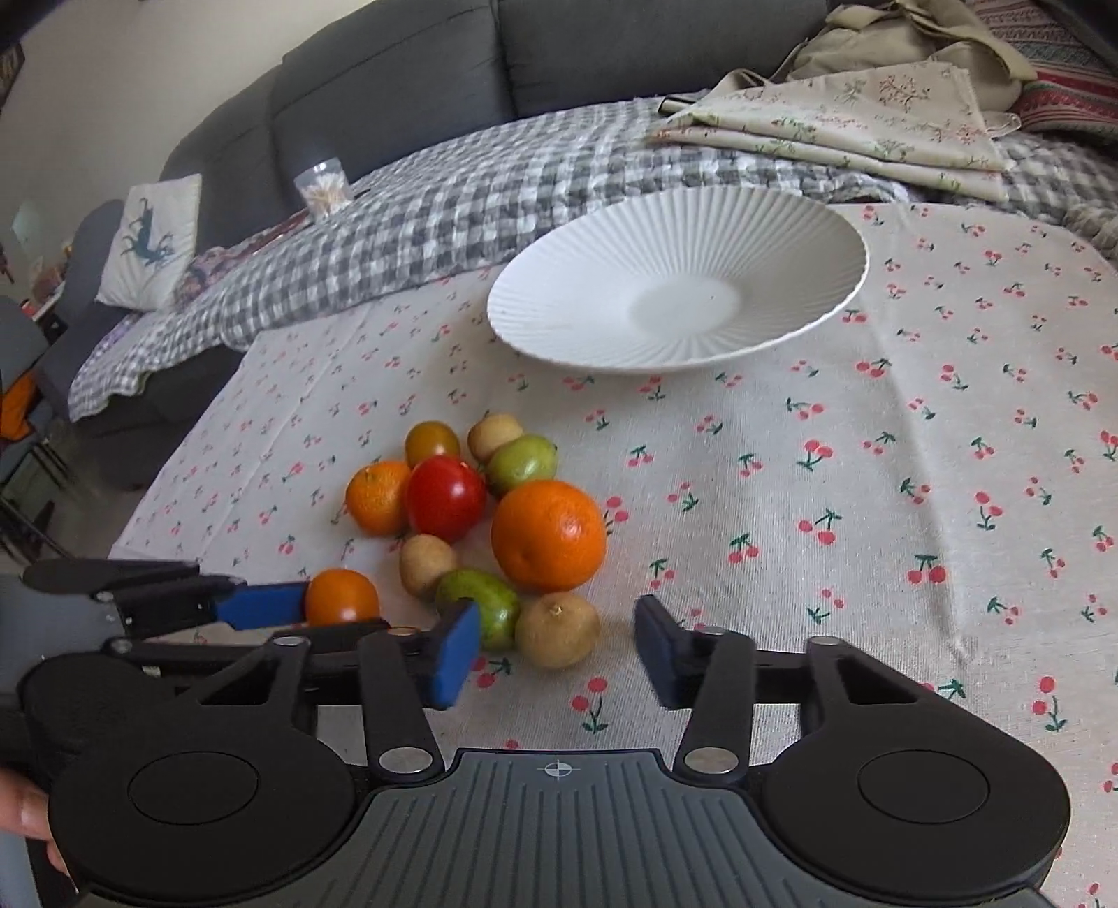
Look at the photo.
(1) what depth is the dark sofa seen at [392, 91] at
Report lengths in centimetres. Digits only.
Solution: 76.5
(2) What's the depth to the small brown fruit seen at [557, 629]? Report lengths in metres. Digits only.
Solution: 0.163
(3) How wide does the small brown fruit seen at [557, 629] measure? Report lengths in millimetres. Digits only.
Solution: 28
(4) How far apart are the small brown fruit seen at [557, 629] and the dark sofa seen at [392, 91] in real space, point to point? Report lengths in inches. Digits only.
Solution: 41.8
